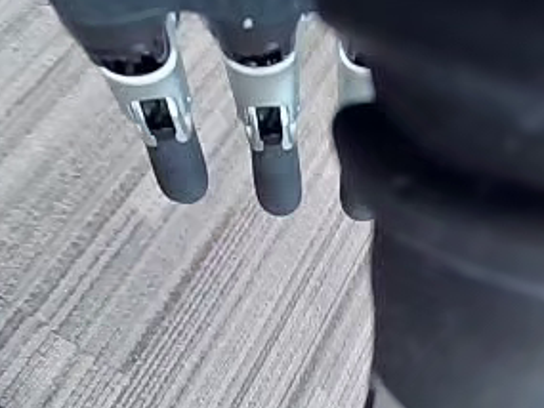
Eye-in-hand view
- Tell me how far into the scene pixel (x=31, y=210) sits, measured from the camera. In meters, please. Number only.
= 0.581
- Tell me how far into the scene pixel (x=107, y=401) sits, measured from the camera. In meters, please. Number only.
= 0.577
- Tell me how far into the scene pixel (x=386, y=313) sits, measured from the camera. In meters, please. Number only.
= 0.103
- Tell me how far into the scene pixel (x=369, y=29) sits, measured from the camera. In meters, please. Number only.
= 0.081
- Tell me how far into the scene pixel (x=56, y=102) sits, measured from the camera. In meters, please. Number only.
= 0.616
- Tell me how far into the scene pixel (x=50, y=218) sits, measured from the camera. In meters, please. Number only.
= 0.589
